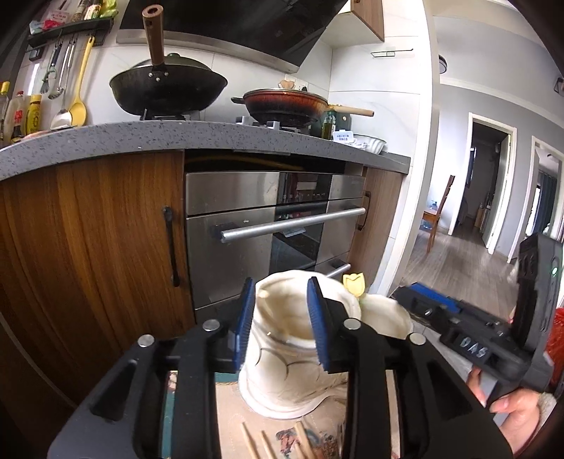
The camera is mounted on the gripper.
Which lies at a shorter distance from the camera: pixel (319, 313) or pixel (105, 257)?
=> That would be pixel (319, 313).
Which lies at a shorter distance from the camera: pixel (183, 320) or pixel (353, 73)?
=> That would be pixel (183, 320).
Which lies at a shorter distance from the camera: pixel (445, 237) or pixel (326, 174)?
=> That would be pixel (326, 174).
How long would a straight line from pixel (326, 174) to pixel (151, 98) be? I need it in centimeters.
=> Estimated: 50.1 centimetres.
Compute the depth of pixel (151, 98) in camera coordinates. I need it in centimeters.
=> Pixel (151, 98) sits about 38.8 centimetres away.
